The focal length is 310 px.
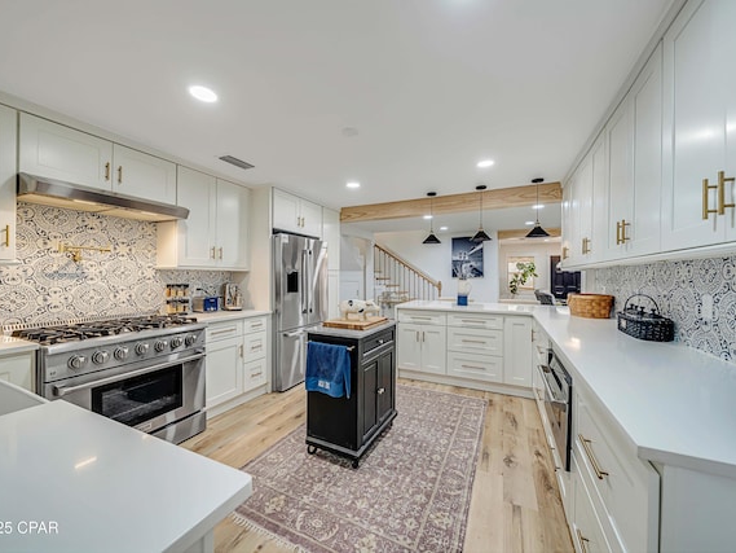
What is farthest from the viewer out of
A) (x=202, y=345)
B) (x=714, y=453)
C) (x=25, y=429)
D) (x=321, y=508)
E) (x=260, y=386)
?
(x=260, y=386)

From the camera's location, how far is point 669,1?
1.17m

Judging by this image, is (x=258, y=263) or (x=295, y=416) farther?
(x=258, y=263)

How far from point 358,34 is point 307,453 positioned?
2577mm

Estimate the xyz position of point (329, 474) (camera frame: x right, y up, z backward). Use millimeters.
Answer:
(-250, -1313, -2048)

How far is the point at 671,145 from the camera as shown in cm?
118

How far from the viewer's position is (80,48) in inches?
60.0

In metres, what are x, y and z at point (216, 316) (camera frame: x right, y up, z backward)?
(-1.47, -0.39, -3.06)

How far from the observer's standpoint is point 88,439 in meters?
0.82

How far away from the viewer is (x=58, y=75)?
1735 millimetres

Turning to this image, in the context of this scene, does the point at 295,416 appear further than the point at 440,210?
No

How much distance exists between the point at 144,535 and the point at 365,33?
178cm

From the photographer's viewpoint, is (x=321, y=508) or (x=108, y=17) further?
(x=321, y=508)

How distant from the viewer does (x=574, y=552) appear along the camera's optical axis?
4.62ft

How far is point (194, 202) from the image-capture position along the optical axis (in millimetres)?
3047

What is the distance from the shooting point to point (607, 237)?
6.29 ft

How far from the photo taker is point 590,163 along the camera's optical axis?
232cm

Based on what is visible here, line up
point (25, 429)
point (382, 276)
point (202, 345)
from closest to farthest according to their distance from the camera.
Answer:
point (25, 429), point (202, 345), point (382, 276)

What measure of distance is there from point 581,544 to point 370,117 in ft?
8.24

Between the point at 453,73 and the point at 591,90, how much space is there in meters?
0.85

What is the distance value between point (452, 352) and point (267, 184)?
2.89 m

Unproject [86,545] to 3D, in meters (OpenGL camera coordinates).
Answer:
(-0.44, -0.42, -0.50)

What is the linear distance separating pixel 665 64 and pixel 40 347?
3428 mm
